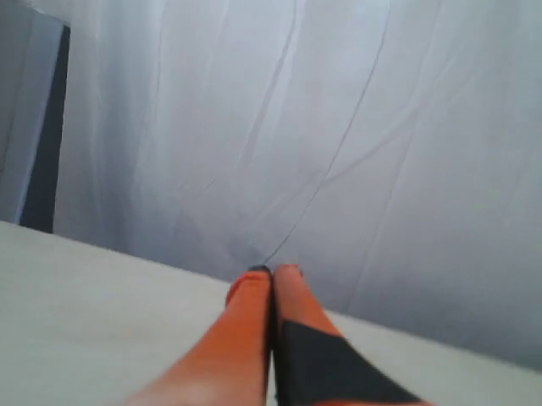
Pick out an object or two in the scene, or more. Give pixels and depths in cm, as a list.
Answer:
- dark panel [47,135]: 98.2 cm

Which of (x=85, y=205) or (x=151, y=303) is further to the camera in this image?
(x=85, y=205)

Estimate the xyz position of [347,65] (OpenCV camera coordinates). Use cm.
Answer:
(14.5, -22.1, 77.7)

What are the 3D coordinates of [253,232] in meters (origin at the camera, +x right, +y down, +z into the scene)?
(-0.032, 0.097, 0.842)

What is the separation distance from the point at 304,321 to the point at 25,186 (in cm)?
110.0

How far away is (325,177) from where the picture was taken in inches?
32.52

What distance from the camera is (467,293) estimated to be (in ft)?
2.976

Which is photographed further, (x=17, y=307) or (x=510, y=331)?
(x=510, y=331)

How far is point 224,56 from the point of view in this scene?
0.762 metres

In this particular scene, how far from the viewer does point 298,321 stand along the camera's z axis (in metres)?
0.085

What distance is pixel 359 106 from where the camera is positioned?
2.615 ft

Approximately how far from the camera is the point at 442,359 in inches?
28.63

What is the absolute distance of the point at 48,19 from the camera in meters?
0.931

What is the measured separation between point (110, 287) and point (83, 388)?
0.635 feet

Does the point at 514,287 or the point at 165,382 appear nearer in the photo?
the point at 165,382

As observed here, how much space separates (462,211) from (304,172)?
1.115ft

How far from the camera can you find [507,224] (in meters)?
0.876

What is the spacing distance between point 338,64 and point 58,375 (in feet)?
2.104
